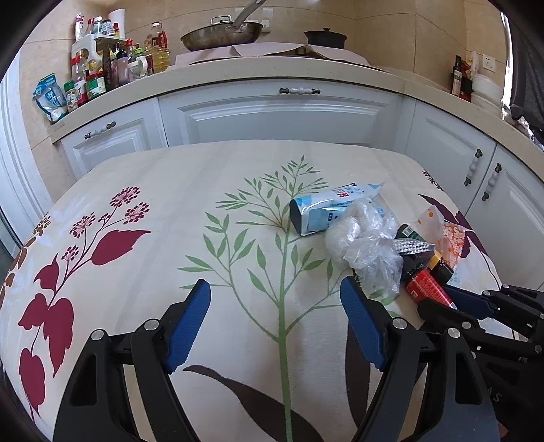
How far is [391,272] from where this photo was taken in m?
0.129

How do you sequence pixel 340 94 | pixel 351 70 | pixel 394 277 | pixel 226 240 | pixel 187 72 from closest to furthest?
pixel 394 277, pixel 226 240, pixel 187 72, pixel 351 70, pixel 340 94

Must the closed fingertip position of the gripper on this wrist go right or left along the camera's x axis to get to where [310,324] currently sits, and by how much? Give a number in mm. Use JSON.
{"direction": "right", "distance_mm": 25}

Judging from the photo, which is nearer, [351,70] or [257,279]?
[257,279]

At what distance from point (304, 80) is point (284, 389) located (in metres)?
0.636

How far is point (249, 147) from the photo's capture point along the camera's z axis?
350 mm

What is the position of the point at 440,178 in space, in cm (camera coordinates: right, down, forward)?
(53.6, -16.0, 50.2)

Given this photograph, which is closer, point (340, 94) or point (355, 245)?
point (355, 245)

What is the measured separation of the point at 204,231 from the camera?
196mm

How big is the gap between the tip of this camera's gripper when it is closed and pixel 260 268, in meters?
0.036

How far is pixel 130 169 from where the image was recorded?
1.065ft

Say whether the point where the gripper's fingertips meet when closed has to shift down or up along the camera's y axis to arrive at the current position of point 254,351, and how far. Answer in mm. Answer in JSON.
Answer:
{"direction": "down", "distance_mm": 44}

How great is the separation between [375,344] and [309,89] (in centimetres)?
60.0

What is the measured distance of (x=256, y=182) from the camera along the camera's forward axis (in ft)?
0.854

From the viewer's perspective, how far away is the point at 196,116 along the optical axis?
485mm

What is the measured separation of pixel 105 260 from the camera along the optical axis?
16.6 cm

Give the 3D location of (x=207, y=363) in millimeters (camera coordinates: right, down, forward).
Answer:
(-43, 87, 108)

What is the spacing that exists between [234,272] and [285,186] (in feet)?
0.441

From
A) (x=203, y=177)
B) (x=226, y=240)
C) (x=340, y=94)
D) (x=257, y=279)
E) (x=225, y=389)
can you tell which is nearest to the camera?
(x=225, y=389)

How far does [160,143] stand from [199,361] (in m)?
0.580

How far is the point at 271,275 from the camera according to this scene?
6.30 inches

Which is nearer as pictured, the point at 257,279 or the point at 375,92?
the point at 257,279

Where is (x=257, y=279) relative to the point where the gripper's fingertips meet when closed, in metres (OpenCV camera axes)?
(-0.014, 0.005, 0.027)

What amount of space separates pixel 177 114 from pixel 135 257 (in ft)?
1.533

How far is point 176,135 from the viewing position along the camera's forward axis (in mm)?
507

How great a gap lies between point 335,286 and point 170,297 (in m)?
0.129

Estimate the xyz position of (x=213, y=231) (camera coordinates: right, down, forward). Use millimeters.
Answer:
(-59, 3, 195)
